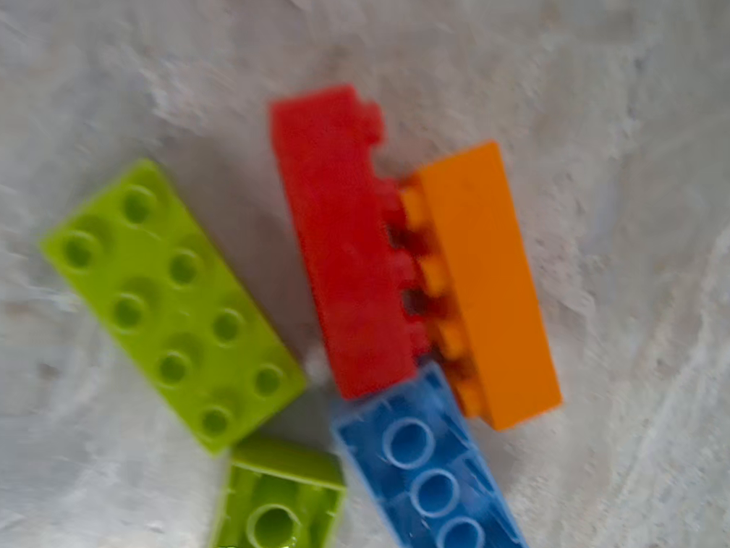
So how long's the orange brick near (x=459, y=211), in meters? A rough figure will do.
About 0.06 m.
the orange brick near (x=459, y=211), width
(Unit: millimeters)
About 25 mm.
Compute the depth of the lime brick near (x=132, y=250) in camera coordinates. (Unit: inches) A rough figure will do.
About 5 in.
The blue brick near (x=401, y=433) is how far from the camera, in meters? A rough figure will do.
About 0.13 m.
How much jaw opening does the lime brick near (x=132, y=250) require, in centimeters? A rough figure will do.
About 3 cm.
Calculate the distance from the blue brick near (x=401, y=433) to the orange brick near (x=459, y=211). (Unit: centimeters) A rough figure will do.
About 6 cm.
